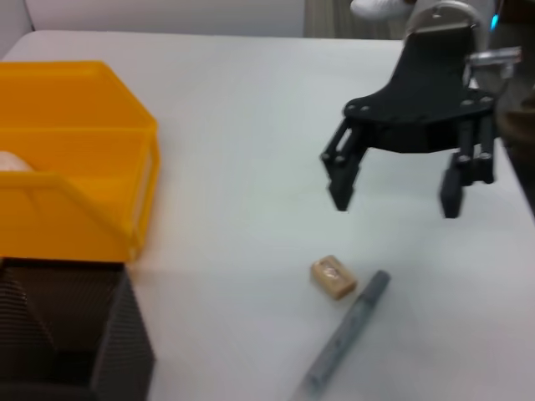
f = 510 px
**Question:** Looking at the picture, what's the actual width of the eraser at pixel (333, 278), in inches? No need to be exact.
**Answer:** Looks like 1 inch.

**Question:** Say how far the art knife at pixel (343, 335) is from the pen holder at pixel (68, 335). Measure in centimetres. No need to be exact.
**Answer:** Looks like 19 centimetres.

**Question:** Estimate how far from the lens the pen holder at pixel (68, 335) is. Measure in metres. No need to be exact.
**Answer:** Somewhere near 0.35 metres.

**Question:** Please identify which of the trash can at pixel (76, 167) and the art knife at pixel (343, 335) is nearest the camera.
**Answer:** That would be the art knife.

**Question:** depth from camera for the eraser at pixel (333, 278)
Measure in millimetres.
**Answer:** Roughly 401 millimetres.

